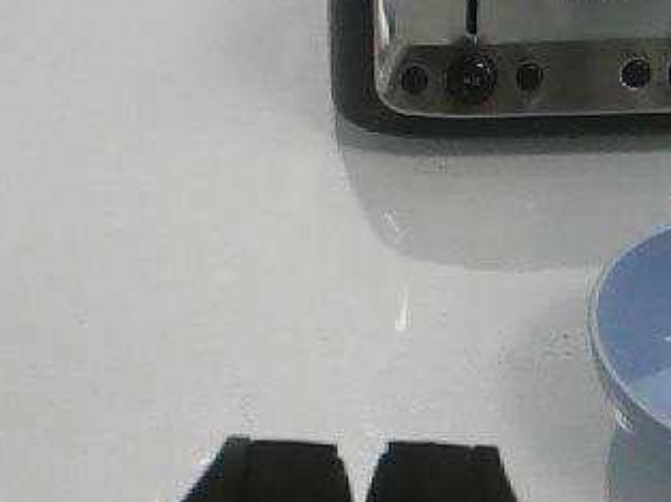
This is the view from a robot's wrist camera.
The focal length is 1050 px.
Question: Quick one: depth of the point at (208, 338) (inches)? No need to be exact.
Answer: 19

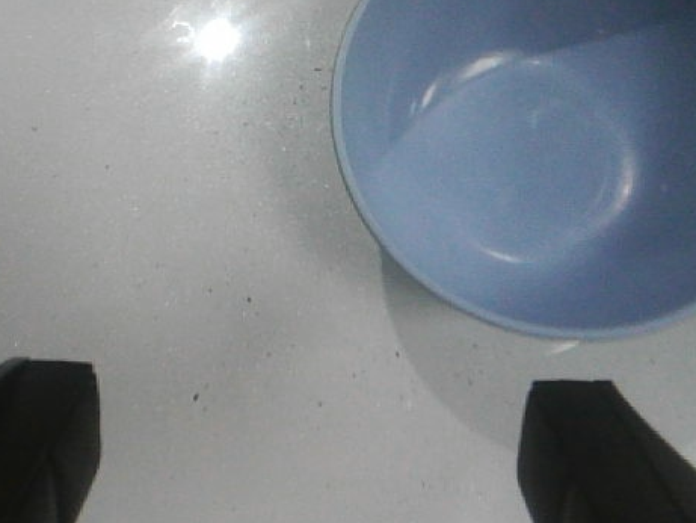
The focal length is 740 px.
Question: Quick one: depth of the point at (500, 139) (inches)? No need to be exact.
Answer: 11

